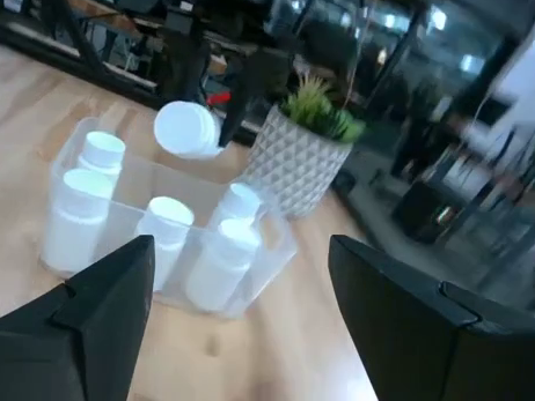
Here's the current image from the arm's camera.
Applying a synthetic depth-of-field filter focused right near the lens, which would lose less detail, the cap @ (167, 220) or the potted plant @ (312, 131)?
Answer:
The cap.
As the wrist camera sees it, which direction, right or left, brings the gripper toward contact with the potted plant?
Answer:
Right.
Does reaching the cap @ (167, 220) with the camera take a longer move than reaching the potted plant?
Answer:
No.
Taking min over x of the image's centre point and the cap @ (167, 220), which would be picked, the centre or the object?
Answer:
The object.
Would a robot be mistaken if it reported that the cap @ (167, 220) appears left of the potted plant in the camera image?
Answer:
No.
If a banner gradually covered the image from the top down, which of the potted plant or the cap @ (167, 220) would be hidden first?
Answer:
The potted plant.
